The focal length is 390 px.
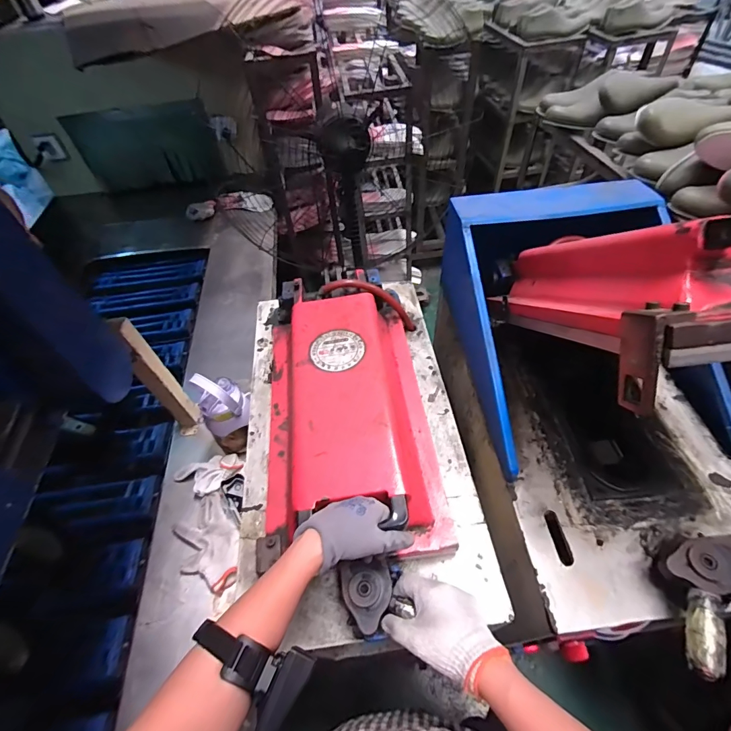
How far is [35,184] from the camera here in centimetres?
215.2

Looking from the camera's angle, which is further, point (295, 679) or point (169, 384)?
point (169, 384)

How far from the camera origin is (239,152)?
1674 millimetres

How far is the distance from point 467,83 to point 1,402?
1.825 m

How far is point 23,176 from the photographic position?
2.103m

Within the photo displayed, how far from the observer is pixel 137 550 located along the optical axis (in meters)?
0.814

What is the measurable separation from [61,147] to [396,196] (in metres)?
1.365

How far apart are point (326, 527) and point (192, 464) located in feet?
1.761

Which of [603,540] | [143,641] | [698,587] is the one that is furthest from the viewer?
[143,641]

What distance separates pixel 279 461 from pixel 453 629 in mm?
359

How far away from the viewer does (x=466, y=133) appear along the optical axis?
1.773m

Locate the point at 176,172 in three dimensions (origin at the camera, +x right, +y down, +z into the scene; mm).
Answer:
(-843, -861, 1750)

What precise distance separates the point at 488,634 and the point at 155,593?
611 millimetres

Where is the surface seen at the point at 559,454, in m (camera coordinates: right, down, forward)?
(0.338, 0.155, 0.685)

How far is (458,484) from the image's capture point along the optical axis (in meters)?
0.667

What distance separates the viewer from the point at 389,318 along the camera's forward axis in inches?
33.97

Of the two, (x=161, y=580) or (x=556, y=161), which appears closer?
(x=161, y=580)

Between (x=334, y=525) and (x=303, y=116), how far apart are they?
1.669 metres

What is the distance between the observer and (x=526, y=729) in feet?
1.210

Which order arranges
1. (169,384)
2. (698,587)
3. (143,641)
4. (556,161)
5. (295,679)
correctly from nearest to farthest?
(295,679), (698,587), (143,641), (169,384), (556,161)

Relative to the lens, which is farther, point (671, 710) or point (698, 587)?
point (671, 710)

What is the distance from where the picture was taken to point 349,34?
182.9 centimetres

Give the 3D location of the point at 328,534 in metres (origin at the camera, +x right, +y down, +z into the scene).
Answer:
(-0.042, 0.195, 0.453)
